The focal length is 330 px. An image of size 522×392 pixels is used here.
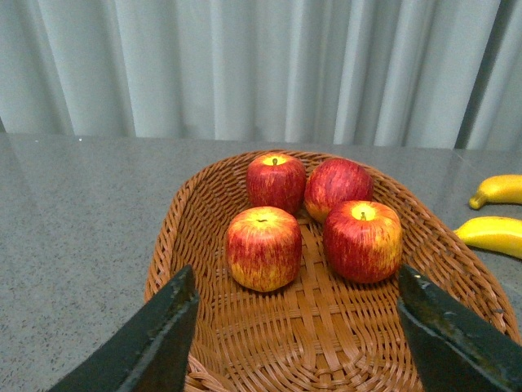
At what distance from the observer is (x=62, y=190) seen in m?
0.462

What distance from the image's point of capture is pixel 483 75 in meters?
0.595

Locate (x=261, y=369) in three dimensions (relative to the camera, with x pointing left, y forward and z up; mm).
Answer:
(-1, 222, -115)

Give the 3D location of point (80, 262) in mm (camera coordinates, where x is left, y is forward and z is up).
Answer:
(184, 329, -62)

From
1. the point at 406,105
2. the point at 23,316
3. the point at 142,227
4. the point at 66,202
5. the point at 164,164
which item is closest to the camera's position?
the point at 23,316

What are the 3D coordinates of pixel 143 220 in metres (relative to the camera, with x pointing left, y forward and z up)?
(0.143, 0.397, -0.024)

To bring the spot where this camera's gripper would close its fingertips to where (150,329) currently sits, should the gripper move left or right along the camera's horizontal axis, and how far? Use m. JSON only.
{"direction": "left", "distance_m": 0.033}

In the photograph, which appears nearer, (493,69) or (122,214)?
(122,214)

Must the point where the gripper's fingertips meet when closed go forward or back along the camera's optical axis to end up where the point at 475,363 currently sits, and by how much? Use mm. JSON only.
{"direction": "back", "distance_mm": 35}

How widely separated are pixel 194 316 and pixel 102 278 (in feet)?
0.837

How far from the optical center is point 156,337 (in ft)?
0.232

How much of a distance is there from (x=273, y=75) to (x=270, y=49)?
0.146 ft

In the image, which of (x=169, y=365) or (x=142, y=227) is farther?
(x=142, y=227)

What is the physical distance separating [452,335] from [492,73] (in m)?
0.681

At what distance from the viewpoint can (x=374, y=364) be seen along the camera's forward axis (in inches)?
8.91

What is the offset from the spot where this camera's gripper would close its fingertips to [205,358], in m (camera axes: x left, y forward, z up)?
(0.043, 0.094, -0.073)

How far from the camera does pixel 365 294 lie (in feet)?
0.923

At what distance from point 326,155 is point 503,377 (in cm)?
36.0

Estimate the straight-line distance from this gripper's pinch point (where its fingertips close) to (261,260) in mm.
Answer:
153

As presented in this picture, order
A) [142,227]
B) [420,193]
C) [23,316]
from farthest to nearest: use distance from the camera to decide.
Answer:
[420,193] → [142,227] → [23,316]

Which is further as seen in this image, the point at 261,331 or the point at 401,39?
the point at 401,39

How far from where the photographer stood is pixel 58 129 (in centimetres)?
69.7

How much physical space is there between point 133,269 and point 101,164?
0.293 metres

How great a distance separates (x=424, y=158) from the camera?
60.0 centimetres

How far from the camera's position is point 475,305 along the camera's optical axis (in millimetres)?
213

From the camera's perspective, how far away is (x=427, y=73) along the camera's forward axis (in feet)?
1.989

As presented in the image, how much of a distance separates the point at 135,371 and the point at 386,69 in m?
0.665
